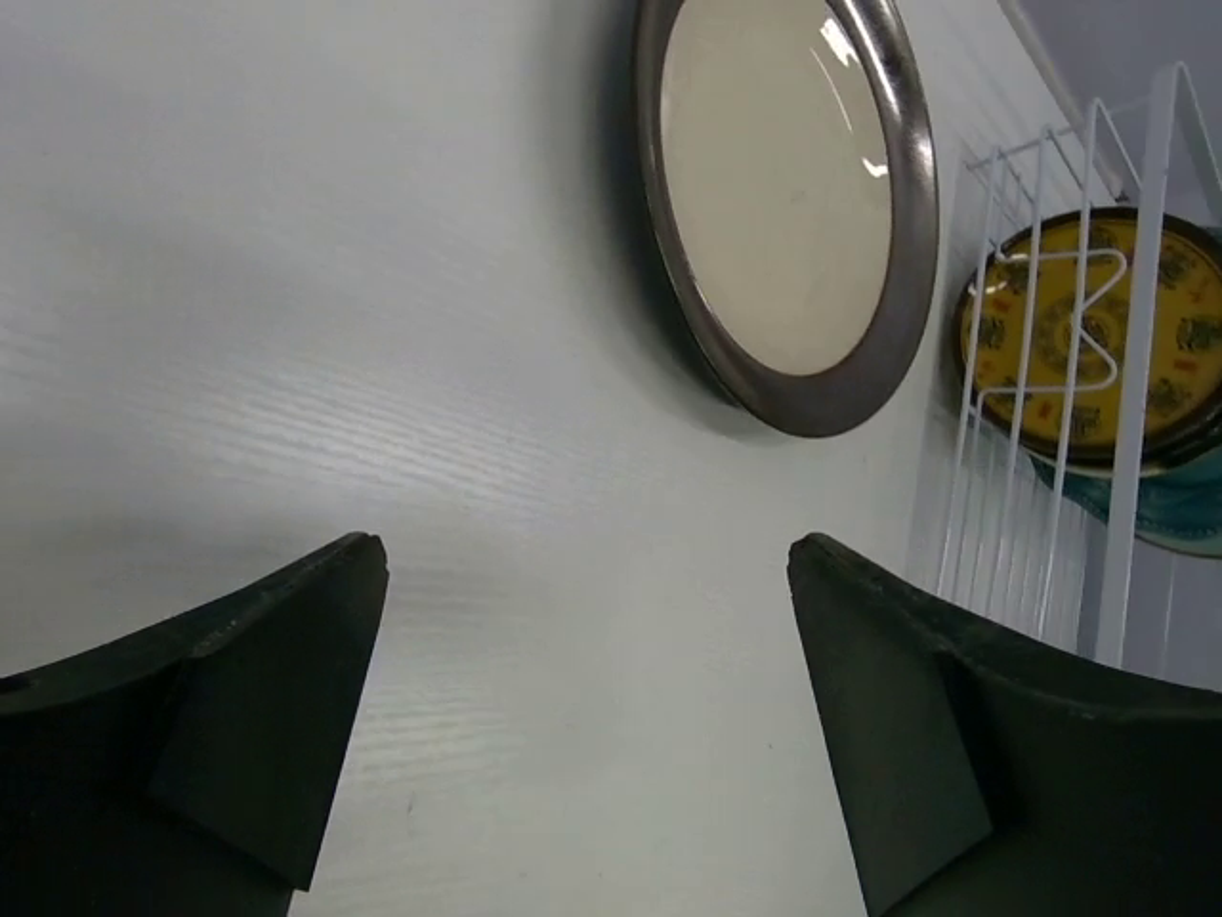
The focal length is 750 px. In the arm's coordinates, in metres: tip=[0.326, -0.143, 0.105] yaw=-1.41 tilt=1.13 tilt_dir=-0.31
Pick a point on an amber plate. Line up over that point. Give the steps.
Amber plate: pixel (1108, 337)
Where the gripper would land: (384, 537)
Offset right in the image ≈ 0.400 m
Offset up in the image ≈ 0.104 m
Image right, in the arm's axes = (cos(yaw), sin(yaw)) = (cos(-1.41), sin(-1.41)) = (0.160, -0.987)
Image up, in the arm's axes = (-sin(yaw), cos(yaw)) = (0.987, 0.160)
Move = offset right · image right + offset up · image up = 0.400 · (0.160, -0.987) + 0.104 · (0.987, 0.160) = (0.167, -0.378) m
New position = tip + move = (0.326, -0.143) + (0.167, -0.378) = (0.493, -0.521) m
Length of the move = √(0.167² + (-0.378)²) = 0.413 m
Lined up already (within 0.02 m)? 0.413 ≥ 0.02, so no
